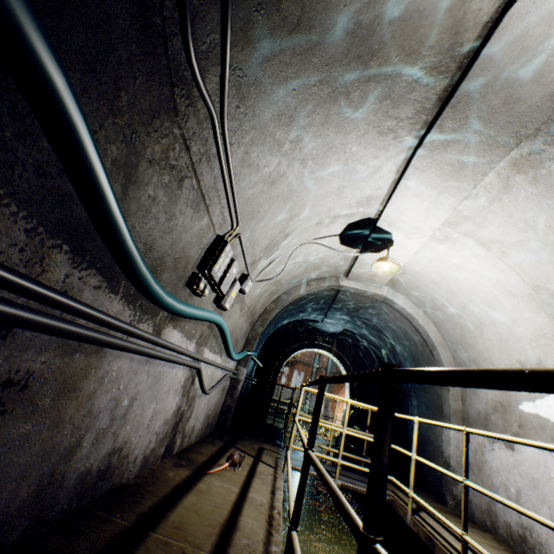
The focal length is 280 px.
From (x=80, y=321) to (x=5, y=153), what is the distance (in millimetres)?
854

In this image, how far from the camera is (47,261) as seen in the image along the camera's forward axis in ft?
3.53

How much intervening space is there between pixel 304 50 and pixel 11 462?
9.15 feet

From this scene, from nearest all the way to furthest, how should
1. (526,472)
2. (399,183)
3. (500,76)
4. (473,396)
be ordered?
(500,76), (399,183), (526,472), (473,396)

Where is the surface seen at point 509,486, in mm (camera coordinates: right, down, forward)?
(3348, 3024, 3990)

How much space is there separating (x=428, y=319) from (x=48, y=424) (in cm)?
647

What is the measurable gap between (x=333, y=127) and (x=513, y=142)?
1.71 meters

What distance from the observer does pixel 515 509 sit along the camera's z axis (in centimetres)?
224

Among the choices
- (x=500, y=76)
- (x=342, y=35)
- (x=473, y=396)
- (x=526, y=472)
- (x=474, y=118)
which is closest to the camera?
(x=342, y=35)

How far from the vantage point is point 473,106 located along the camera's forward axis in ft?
8.02

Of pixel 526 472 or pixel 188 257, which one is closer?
pixel 188 257

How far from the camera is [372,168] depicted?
3.37 metres

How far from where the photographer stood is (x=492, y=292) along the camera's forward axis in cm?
427

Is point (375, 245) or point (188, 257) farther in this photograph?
point (375, 245)

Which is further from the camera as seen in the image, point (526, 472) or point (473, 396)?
point (473, 396)

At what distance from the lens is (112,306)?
1.58 m

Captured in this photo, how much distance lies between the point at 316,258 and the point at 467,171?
113 inches

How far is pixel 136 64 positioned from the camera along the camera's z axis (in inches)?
42.9

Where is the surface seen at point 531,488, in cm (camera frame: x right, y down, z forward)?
(336, 280, 366)

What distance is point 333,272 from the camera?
6.32m

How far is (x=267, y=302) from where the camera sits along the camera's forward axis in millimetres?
6070

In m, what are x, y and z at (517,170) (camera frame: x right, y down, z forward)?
(2.55, -1.12, 2.94)

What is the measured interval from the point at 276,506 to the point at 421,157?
396 cm
